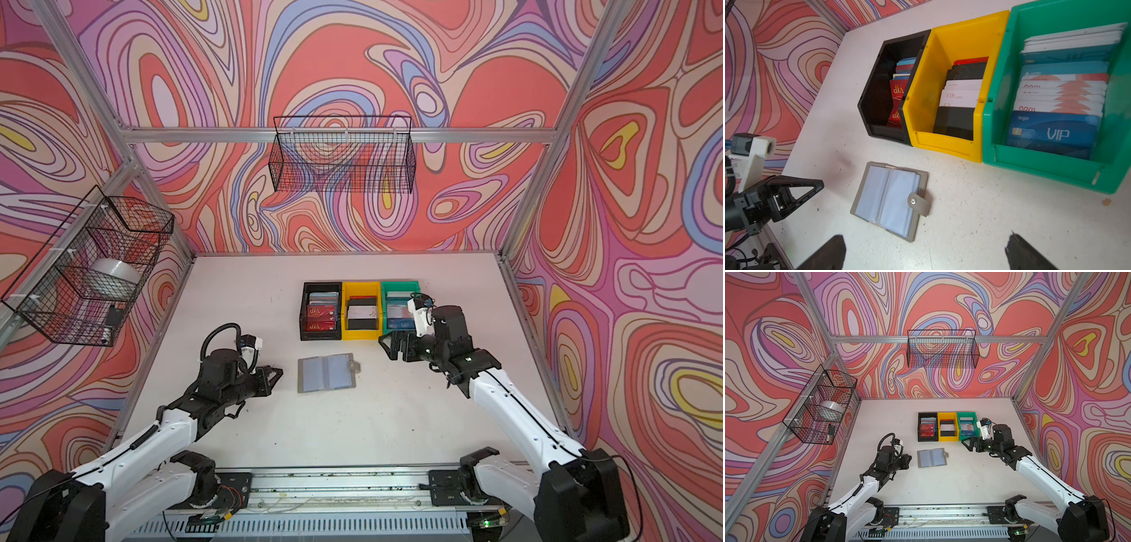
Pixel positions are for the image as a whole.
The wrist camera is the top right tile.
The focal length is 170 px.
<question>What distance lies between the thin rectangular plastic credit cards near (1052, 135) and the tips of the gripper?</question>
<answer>about 20.1cm</answer>
